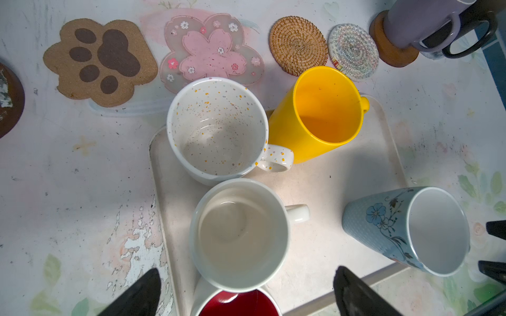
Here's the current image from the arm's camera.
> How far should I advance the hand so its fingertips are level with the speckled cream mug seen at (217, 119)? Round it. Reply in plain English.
Projected onto the approach axis, the distance from the fingertips to the speckled cream mug seen at (217, 119) comes to 17 cm.
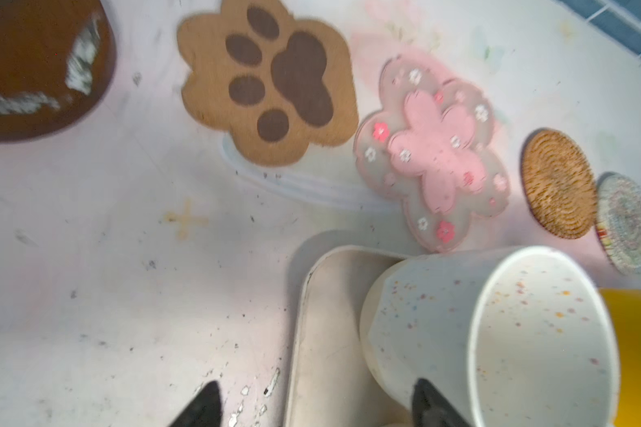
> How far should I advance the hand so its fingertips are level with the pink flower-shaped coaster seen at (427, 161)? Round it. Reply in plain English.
Projected onto the approach axis, the distance from the fingertips to the pink flower-shaped coaster comes to 16 cm.
